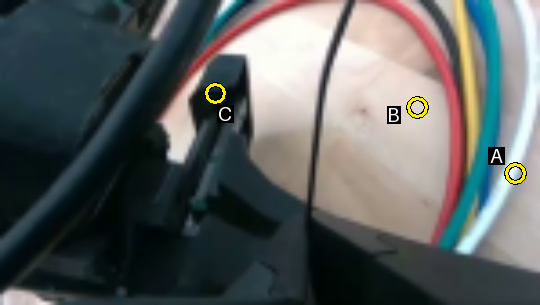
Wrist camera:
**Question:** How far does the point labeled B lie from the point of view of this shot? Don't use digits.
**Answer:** Seventeen centimetres

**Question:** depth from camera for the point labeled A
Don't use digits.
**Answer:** Fourteen centimetres

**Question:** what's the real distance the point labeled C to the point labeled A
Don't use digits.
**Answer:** Thirteen centimetres

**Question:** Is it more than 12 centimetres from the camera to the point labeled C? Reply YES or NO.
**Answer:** YES

